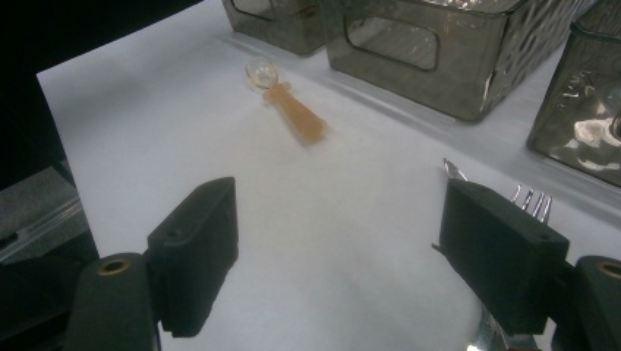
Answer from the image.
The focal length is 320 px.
| sensor-to-spot at pixel (192, 209) distance | 0.078 metres |
| the spot at pixel (259, 204) depth estimate | 0.210 metres |
| lens-to-spot at pixel (337, 261) distance | 0.173 metres |
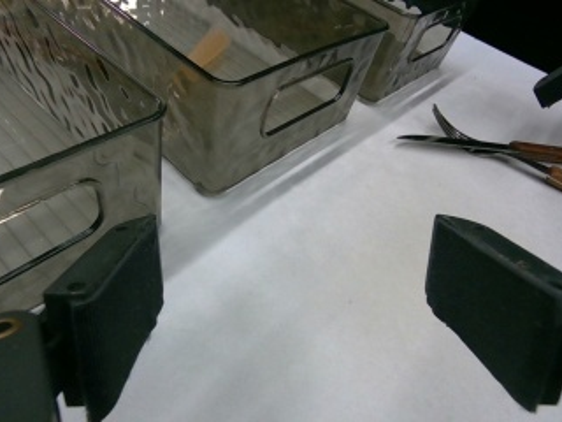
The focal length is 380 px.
| sensor-to-spot at pixel (548, 99) distance | 0.331 metres |
| the spot at pixel (397, 334) depth estimate | 0.194 metres |
| lens-to-spot at pixel (410, 322) distance | 0.200 metres |
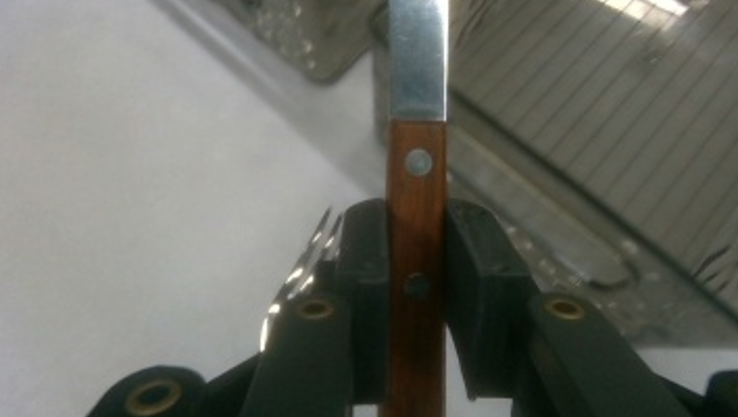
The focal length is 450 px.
| sensor-to-spot at pixel (380, 353) distance | 0.070 metres |
| the spot at pixel (638, 234) depth estimate | 0.201 metres |
| lens-to-spot at pixel (219, 280) distance | 0.198 metres |
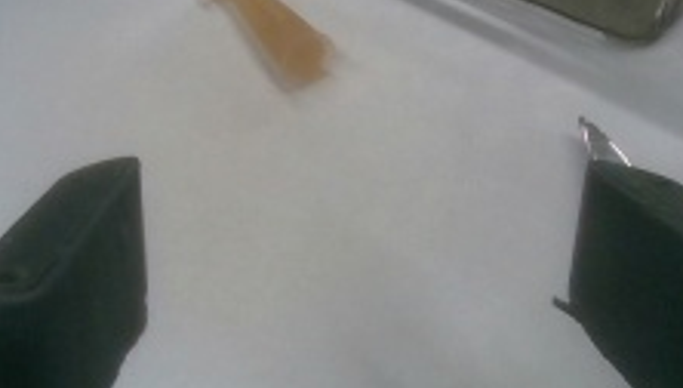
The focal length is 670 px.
| sensor-to-spot at pixel (155, 210) distance | 0.210 metres |
| the spot at pixel (527, 306) depth estimate | 0.174 metres |
| lens-to-spot at pixel (383, 361) distance | 0.171 metres |
